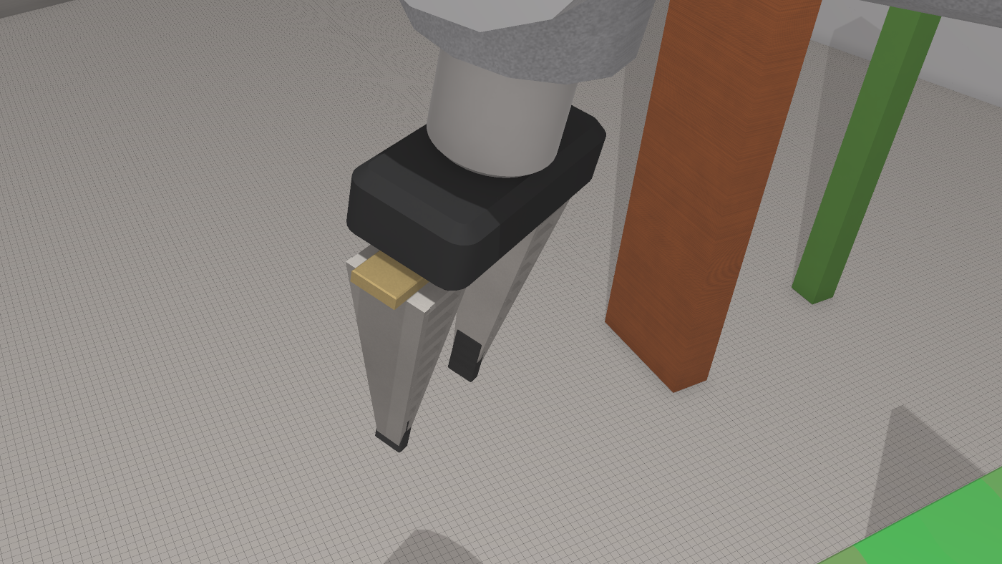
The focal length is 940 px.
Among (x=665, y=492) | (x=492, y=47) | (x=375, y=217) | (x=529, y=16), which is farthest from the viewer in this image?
(x=665, y=492)

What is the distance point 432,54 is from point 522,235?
9.806ft

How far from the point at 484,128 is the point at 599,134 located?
0.232 feet

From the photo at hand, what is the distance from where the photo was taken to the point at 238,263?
2.221 meters

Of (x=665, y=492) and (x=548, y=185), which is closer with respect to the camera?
(x=548, y=185)

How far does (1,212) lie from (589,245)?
4.745 ft

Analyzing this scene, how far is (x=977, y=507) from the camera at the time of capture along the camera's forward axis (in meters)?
0.848

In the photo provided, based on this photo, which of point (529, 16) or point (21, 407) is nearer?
point (529, 16)

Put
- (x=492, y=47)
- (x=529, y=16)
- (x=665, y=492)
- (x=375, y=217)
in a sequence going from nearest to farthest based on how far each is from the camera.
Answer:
(x=529, y=16)
(x=492, y=47)
(x=375, y=217)
(x=665, y=492)

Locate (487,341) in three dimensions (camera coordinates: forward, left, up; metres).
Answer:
(0.440, 0.007, -0.028)

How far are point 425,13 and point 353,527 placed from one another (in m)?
1.486

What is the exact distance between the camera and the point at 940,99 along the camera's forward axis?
329.8cm

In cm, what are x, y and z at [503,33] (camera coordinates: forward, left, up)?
(27.1, -0.1, 7.1)

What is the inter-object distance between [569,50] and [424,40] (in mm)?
3148

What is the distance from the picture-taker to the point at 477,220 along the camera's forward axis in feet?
1.016

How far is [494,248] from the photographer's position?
0.325 metres

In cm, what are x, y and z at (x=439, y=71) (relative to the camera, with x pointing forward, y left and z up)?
(31.6, 2.1, 7.0)

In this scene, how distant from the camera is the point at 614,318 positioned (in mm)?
2122

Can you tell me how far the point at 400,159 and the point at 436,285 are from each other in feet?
0.152

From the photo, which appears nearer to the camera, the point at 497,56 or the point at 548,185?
the point at 497,56

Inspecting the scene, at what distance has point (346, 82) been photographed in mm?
3003

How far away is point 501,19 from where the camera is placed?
0.244m

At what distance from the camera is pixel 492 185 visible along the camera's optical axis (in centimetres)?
32.4
